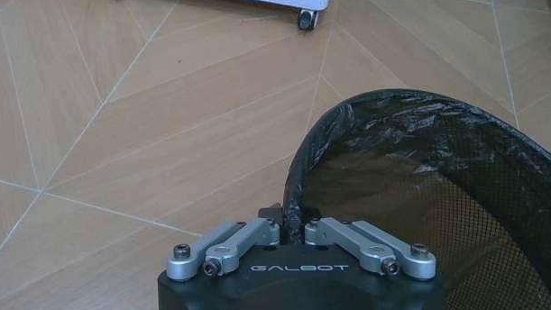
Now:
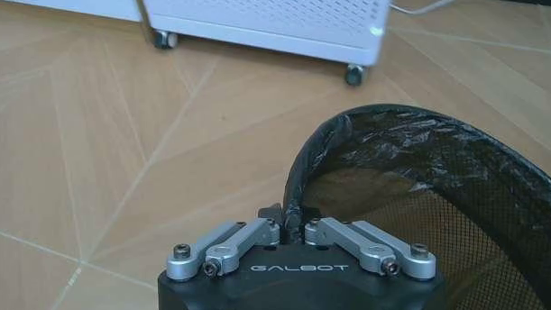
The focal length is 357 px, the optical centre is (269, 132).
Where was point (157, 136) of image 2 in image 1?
[112, 77]
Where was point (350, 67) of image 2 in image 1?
[302, 12]
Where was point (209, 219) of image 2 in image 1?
[164, 150]
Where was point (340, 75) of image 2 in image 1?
[293, 21]
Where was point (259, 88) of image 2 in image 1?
[214, 33]
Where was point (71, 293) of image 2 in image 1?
[29, 218]
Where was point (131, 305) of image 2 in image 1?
[89, 226]
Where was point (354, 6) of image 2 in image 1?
out of view
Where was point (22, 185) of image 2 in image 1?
out of view
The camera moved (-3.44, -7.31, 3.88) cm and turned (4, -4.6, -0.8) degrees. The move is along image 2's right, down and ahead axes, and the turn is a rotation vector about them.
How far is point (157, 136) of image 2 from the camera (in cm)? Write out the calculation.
In image 1: (112, 77)
Lens distortion: small
Corrected for the turn = (112, 77) rotated by (-4, 4.6, 0.8) degrees = (147, 102)
Parallax in y = 102 − 136 = -34 px
Pixels from centre = 102 − 132 = -30 px
Depth = (focal length × move down − pixels from centre × move ahead) ÷ parallax = (357 × (-7.31) − (-30) × 3.88) ÷ (-34) = (-2609.67 − (-116.4)) ÷ (-34) = -2493.27 ÷ (-34) = 73.3 cm
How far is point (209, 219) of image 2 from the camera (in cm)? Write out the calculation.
In image 1: (164, 150)
Lens distortion: small
Corrected for the turn = (164, 150) rotated by (-4, 4.6, 0.8) degrees = (194, 173)
Parallax in y = 173 − 219 = -46 px
Pixels from centre = 173 − 132 = 41 px
Depth = (focal length × move down − pixels from centre × move ahead) ÷ parallax = (357 × (-7.31) − 41 × 3.88) ÷ (-46) = (-2609.67 − 159.08) ÷ (-46) = -2768.75 ÷ (-46) = 60.2 cm
